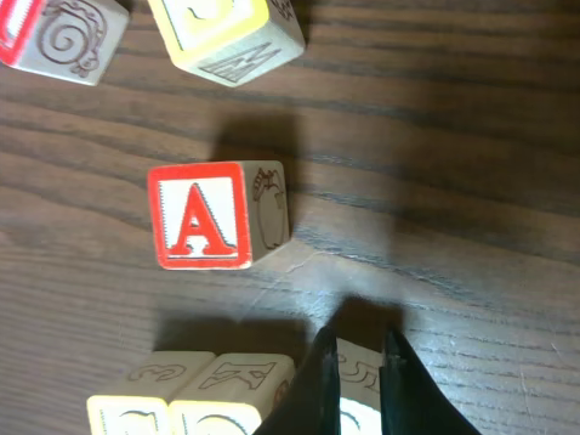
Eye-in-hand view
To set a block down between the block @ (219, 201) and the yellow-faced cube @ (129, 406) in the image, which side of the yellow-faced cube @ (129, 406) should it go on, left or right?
right

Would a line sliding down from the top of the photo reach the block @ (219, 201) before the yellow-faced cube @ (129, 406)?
yes

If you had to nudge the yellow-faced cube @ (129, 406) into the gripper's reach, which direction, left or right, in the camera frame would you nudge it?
right

